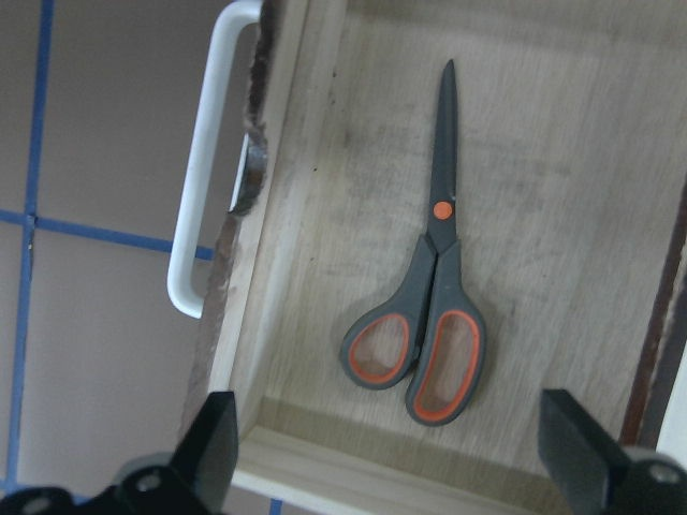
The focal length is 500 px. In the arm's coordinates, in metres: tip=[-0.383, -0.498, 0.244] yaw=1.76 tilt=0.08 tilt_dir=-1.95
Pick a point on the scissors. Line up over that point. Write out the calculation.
Scissors: at (427, 327)
Spot straight below the gripper: (384, 351)
Offset right in the picture: about 0.023 m
Offset up in the picture: about 0.015 m
Picture right, in the arm's axes = (cos(yaw), sin(yaw)) = (cos(1.76), sin(1.76)) = (-0.188, 0.982)
Picture up, in the arm's axes = (-sin(yaw), cos(yaw)) = (-0.982, -0.188)
Move = offset right * picture right + offset up * picture up = 0.023 * (-0.188, 0.982) + 0.015 * (-0.982, -0.188) = (-0.019, 0.020) m
Goal = tip + move = (-0.383, -0.498) + (-0.019, 0.020) = (-0.402, -0.478) m
Length of the move = sqrt((-0.019)^2 + 0.020^2) = 0.028 m
Lined up to begin with (within 0.02 m)? 0.028 >= 0.02, so no
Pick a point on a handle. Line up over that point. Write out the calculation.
Handle: at (442, 385)
Spot straight below the gripper: (384, 351)
Offset right in the picture: about 0.032 m
Offset up in the picture: about -0.017 m
Picture right, in the arm's axes = (cos(yaw), sin(yaw)) = (cos(1.76), sin(1.76)) = (-0.188, 0.982)
Picture up, in the arm's axes = (-sin(yaw), cos(yaw)) = (-0.982, -0.188)
Move = offset right * picture right + offset up * picture up = 0.032 * (-0.188, 0.982) + (-0.017) * (-0.982, -0.188) = (0.011, 0.035) m
Goal = tip + move = (-0.383, -0.498) + (0.011, 0.035) = (-0.372, -0.463) m
Length of the move = sqrt(0.011^2 + 0.035^2) = 0.037 m
Lined up to begin with (within 0.02 m)? 0.037 >= 0.02, so no
